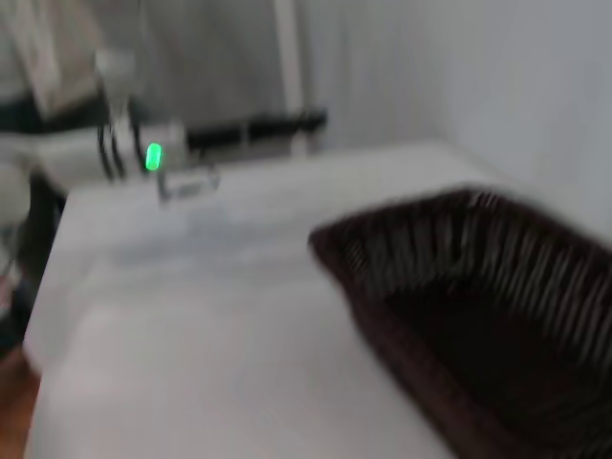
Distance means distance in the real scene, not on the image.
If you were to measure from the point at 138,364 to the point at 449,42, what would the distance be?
2.167 feet

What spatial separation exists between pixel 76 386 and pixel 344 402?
0.243 meters

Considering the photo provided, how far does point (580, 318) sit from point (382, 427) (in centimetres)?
21.1

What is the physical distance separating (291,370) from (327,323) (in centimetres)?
7.4

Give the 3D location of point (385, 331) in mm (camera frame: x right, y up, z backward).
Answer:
(56, -77, -445)

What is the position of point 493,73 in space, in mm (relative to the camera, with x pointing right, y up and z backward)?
(250, 218, -804)

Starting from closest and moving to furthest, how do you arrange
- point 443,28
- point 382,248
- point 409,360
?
point 409,360 < point 382,248 < point 443,28

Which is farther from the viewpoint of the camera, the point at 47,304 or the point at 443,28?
the point at 443,28

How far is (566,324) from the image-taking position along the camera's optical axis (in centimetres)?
53.7

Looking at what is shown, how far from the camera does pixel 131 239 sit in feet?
2.519

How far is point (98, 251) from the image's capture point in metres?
0.740

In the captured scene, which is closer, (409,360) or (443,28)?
(409,360)

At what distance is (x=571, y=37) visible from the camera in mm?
652

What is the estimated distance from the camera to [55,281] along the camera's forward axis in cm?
68.5

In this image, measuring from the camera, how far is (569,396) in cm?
49.0

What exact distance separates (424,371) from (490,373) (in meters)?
0.132

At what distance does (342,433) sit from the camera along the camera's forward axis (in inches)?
18.37

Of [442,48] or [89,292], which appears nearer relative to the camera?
[89,292]

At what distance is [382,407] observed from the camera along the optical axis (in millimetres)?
487

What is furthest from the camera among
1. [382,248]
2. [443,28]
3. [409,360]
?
[443,28]

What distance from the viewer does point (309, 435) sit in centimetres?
46.7

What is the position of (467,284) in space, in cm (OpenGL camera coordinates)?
(16.6, -5.8, -62.2)

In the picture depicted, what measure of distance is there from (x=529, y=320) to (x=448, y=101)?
471mm
